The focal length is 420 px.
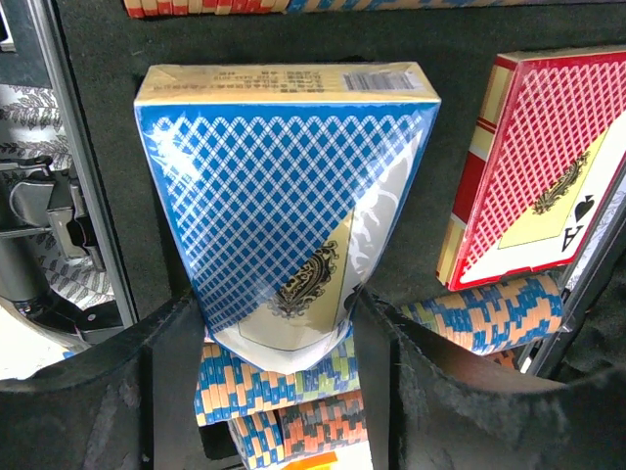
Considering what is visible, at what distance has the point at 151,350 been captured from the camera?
0.084 m

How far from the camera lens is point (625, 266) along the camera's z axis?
21.4 centimetres

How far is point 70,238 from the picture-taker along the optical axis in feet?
0.394

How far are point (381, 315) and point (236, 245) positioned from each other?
0.138 feet

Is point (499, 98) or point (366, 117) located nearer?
point (366, 117)

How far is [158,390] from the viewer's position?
8.8cm

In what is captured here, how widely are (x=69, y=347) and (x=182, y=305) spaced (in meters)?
0.086

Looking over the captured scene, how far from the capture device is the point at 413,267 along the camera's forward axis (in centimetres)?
17.5

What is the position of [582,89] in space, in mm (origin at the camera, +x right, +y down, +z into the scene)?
(85, -46, 141)

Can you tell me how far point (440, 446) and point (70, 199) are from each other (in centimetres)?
11.2

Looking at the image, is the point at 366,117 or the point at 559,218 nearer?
the point at 366,117

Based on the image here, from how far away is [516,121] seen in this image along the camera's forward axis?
0.456 ft

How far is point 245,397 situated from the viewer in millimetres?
162

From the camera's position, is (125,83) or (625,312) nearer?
(125,83)

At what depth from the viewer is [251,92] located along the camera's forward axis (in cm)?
9.1

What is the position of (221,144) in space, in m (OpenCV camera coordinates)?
(-0.020, -0.020, 0.093)

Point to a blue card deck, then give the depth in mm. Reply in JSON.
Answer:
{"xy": [282, 197], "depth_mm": 104}

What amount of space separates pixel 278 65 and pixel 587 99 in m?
0.106

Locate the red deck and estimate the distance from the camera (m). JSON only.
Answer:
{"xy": [545, 158], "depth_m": 0.153}
